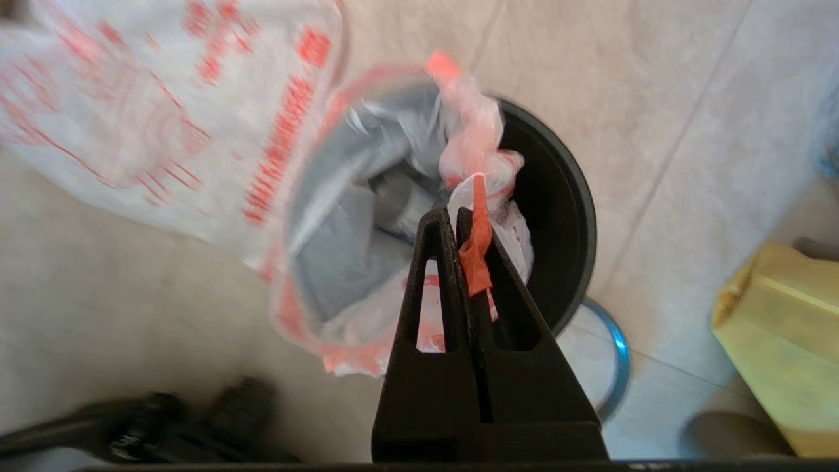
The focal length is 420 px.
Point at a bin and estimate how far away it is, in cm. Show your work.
Pixel: (558, 217)
Edges: (535, 116), (574, 313)
Span in the image = √((574 - 535)² + (313 - 116)²) = 201 px
Real span ≈ 16.6 cm
Depth = focal length · real span / span in the image = 420 · 16.6 / 201 = 34.7 cm
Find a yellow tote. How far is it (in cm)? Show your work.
Pixel: (780, 348)
Edges: (775, 242), (775, 424)
Span in the image = 424 - 242 = 182 px
Real span ≈ 24.0 cm
Depth = focal length · real span / span in the image = 420 · 24.0 / 182 = 55.4 cm
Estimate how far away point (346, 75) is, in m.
0.59
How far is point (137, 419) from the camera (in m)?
0.44
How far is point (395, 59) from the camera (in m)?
0.59
